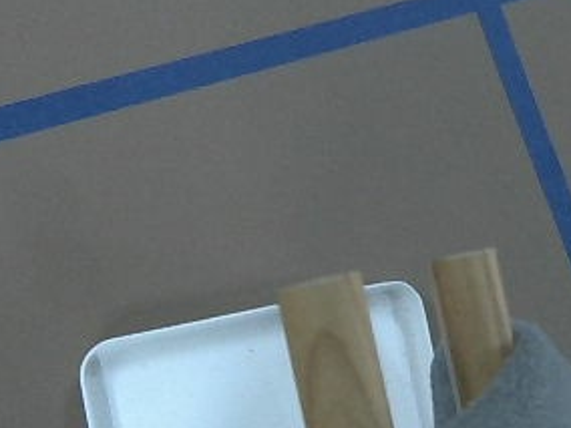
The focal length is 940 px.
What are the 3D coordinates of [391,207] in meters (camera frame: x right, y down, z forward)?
(0.034, -0.002, 0.303)

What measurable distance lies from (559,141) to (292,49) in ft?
0.33

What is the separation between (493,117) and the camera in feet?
1.04

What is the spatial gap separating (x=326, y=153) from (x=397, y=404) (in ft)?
0.27

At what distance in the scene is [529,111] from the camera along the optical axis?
0.32m

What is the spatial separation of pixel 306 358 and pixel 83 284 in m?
0.13

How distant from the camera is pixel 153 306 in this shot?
279 millimetres

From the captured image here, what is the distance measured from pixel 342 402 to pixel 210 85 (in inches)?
6.30

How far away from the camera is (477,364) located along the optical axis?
6.76 inches

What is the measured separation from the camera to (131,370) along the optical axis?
27.2 centimetres

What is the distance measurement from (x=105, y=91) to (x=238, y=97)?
0.04 meters

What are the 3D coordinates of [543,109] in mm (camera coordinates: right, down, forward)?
(90, -37, 323)

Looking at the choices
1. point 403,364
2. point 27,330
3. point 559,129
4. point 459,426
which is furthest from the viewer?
point 559,129

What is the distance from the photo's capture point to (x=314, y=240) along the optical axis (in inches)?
11.60

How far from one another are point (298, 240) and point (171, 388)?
2.35 inches

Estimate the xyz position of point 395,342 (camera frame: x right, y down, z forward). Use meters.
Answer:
(0.035, 0.041, 0.293)

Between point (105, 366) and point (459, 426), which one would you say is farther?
point (105, 366)

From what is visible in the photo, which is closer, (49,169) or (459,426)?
(459,426)

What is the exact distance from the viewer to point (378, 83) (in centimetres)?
30.9

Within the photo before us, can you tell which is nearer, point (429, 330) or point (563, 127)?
point (429, 330)

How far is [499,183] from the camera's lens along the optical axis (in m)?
0.31

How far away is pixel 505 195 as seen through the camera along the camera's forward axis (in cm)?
31.4

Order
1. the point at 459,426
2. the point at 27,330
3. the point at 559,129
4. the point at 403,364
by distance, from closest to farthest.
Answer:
the point at 459,426 → the point at 27,330 → the point at 403,364 → the point at 559,129
